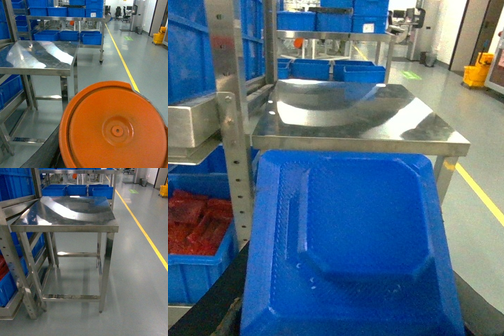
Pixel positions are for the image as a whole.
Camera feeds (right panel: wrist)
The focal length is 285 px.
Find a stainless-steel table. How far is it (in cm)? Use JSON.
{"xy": [361, 132], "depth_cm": 74.8}
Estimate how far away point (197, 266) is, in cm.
71.7
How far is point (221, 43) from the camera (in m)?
0.519
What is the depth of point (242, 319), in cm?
6.1
